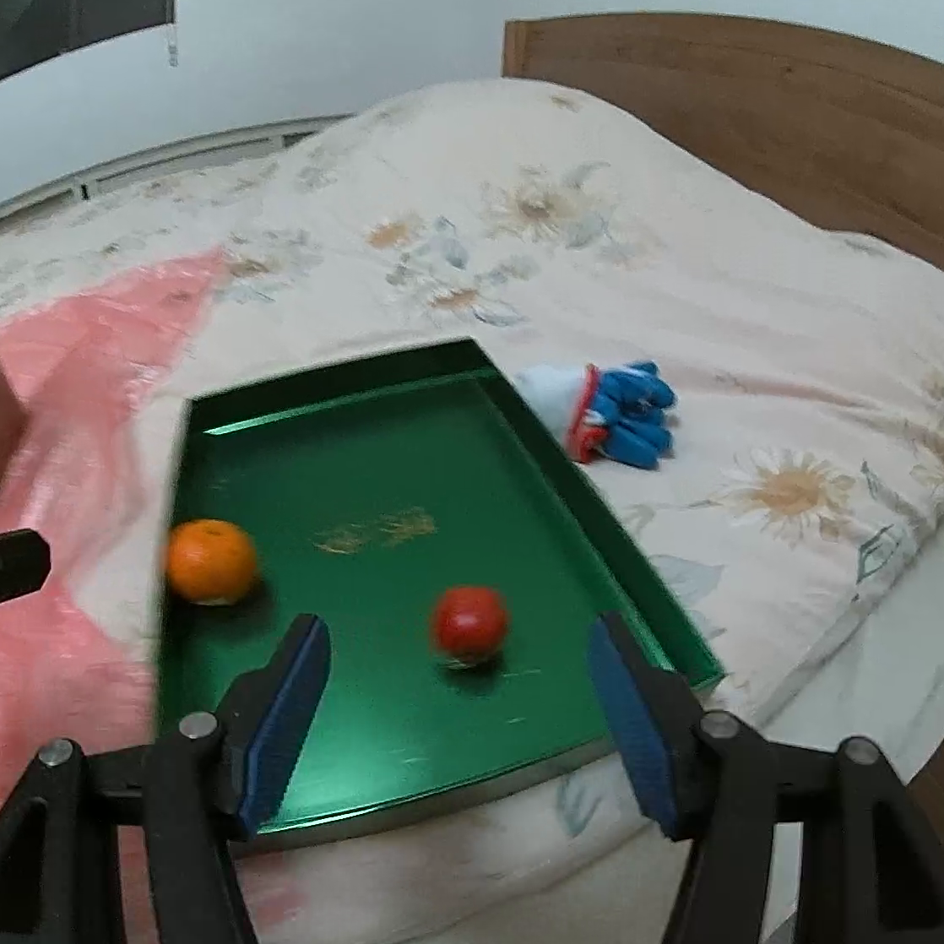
Q1. If the orange at pixel (212, 559)'s image x-coordinate (increasing rightward) were mistakenly reported using the red fruit at pixel (470, 620)'s, would the value be too large or too small?
A1. too large

Q2. Seen from the camera, which direction should I sweep my arm to get from the red fruit at pixel (470, 620) over to the orange at pixel (212, 559): right or left?
A2. left

